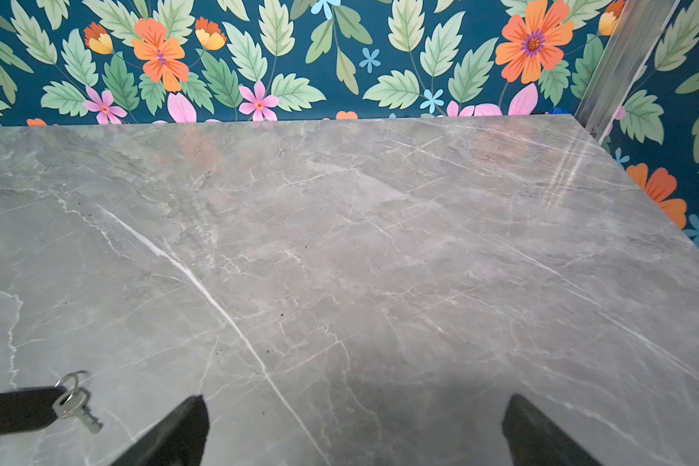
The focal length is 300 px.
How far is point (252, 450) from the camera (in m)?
0.160
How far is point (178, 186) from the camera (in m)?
0.328
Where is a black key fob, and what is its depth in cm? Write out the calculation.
Location: (20, 410)
Endpoints: (9, 392), (14, 432)
Span in pixels = sqrt((14 - 9)^2 + (432 - 392)^2) = 40 px
Actual span ≈ 2.3 cm
Distance from the camera = focal length * actual span / span in pixels = 300 * 2.3 / 40 = 17.2 cm
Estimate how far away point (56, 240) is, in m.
0.278
